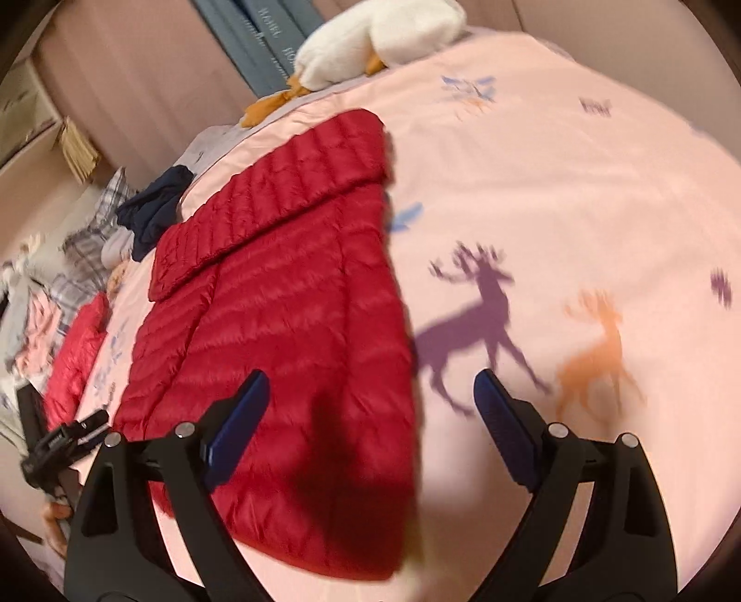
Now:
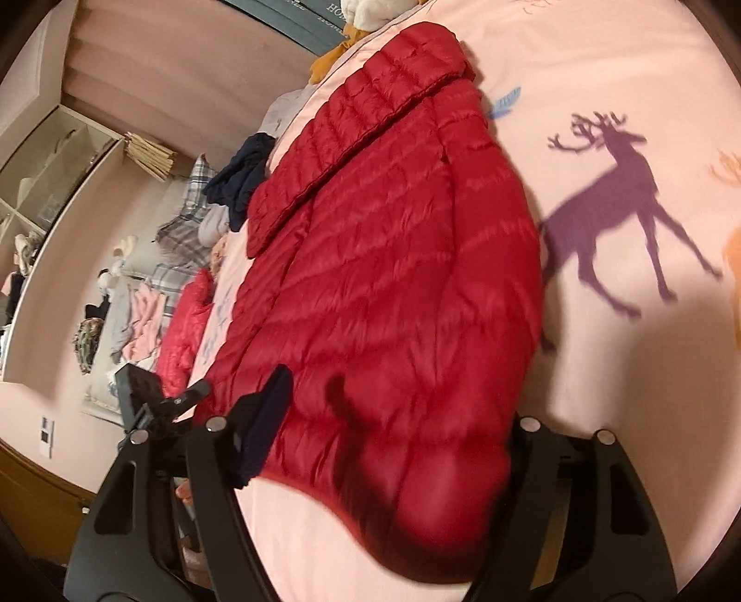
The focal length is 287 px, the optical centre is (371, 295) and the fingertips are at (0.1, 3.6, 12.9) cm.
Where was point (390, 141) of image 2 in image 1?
[298, 231]
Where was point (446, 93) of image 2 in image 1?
[356, 197]
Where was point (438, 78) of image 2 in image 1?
[354, 179]
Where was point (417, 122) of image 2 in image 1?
[325, 221]
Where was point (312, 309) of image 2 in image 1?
[218, 378]
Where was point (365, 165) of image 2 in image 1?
[272, 248]
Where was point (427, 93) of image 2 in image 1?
[340, 192]
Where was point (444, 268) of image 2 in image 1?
[336, 374]
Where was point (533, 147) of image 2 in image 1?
[417, 267]
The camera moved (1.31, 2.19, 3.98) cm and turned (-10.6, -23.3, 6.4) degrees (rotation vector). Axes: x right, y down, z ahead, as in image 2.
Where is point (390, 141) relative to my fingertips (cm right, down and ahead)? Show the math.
In image 1: (298, 231)
Lens distortion: too large to triangulate
Depth ≈ 21.0 cm
Right of the camera ≈ 1.5 cm
Down from the camera ≈ -12.6 cm
Offset = (right, down, depth) − fingertips = (1.5, -12.6, 21.0) − (0.1, 3.6, 12.9) = (1.4, -16.2, 8.1) cm
Between the fingers? no
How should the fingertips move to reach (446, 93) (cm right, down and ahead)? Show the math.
In image 1: (356, 197)
Lens distortion: too large to triangulate
Depth ≈ 17.3 cm
Right of the camera ≈ 5.8 cm
Down from the camera ≈ -15.4 cm
Offset = (right, down, depth) − fingertips = (5.8, -15.4, 17.3) − (0.1, 3.6, 12.9) = (5.7, -19.0, 4.4) cm
Between the fingers? no
